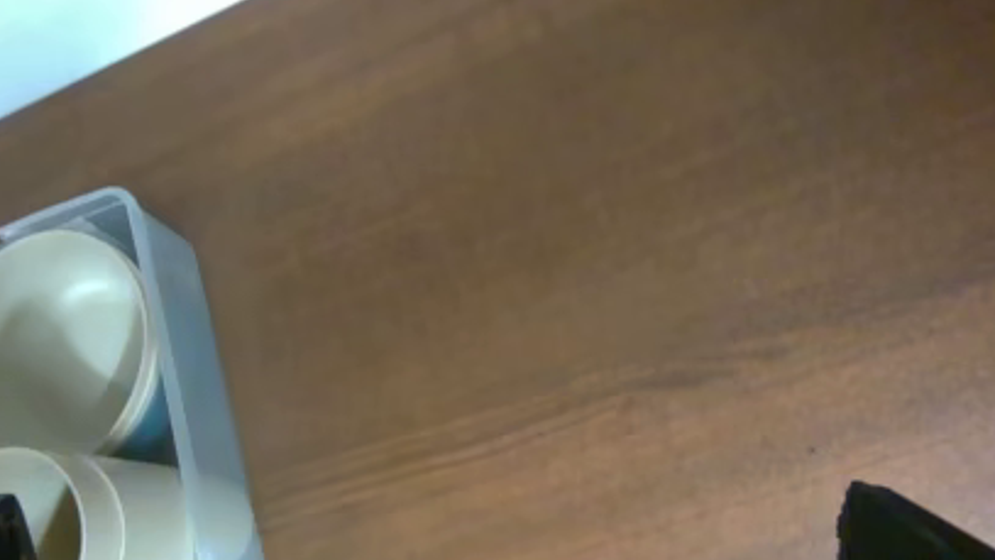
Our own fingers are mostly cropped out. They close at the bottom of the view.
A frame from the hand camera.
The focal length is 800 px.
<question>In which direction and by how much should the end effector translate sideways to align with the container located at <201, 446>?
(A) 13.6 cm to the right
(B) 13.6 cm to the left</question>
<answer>B</answer>
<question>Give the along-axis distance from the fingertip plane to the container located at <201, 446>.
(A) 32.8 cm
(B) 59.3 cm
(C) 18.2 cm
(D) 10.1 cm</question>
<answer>A</answer>
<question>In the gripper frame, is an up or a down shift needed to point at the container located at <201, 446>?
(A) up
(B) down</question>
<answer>B</answer>
